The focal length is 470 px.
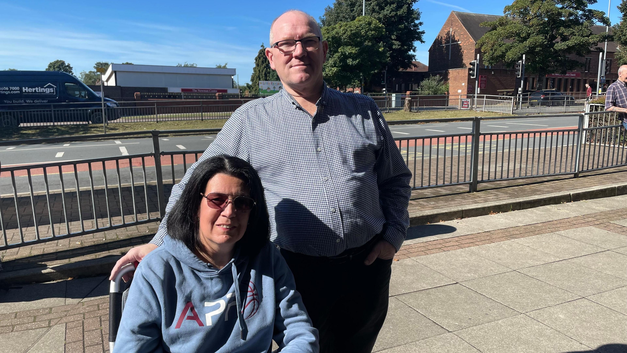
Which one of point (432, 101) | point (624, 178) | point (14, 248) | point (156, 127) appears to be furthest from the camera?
point (432, 101)

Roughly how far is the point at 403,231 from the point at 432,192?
542 centimetres

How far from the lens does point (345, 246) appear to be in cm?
201

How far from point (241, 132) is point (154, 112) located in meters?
21.4

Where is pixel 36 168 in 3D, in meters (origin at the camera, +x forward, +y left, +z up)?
(5.00, 2.96, 0.09)

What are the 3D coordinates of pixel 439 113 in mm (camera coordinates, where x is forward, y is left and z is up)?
(29688, -7993, 3963)

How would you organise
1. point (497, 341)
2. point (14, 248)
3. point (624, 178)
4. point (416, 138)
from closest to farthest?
point (497, 341), point (14, 248), point (416, 138), point (624, 178)

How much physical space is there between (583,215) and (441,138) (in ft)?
7.25

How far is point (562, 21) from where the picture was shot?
43406mm

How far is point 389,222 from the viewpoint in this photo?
2.24 metres

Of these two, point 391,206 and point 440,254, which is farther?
point 440,254

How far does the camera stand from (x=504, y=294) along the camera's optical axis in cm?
388

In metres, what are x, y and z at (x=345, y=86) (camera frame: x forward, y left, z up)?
(45.56, -3.16, 8.80)

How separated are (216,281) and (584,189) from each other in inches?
287

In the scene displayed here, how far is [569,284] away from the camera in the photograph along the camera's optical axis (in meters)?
4.07

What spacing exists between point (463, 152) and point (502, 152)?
27.7 inches

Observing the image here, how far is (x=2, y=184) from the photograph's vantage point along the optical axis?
5.94 meters

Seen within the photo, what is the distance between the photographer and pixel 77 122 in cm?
2005

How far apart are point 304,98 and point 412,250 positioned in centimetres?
340

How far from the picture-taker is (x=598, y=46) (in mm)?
60031

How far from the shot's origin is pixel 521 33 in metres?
43.9

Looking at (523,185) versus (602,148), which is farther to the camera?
(602,148)
